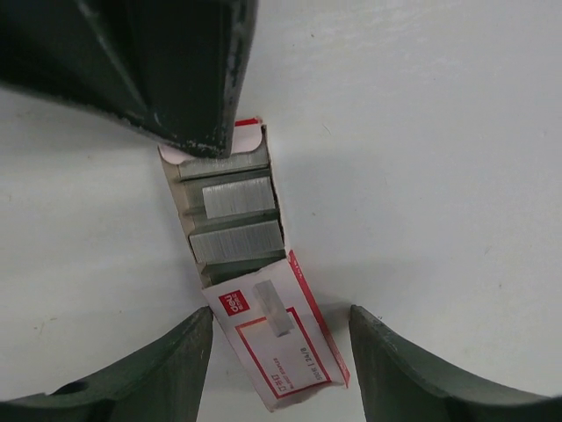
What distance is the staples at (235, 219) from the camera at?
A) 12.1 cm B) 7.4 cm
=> A
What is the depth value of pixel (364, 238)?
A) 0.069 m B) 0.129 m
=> B
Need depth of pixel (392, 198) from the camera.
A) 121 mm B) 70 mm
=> A
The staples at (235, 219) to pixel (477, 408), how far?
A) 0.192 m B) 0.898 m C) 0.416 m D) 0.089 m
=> D
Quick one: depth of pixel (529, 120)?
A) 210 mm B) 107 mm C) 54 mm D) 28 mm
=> B
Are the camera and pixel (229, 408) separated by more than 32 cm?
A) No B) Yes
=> A
